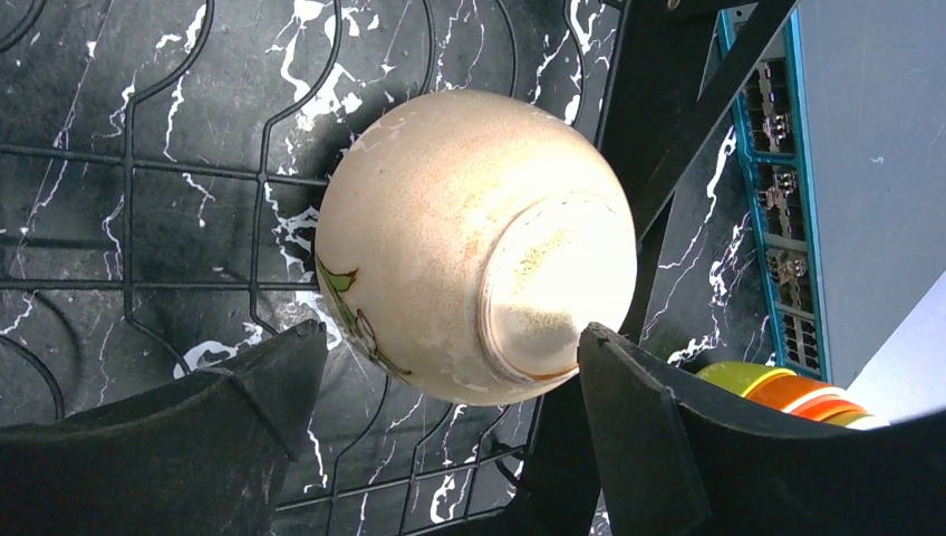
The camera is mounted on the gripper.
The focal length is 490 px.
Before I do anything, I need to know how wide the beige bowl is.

9.1 centimeters

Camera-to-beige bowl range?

12.7 centimeters

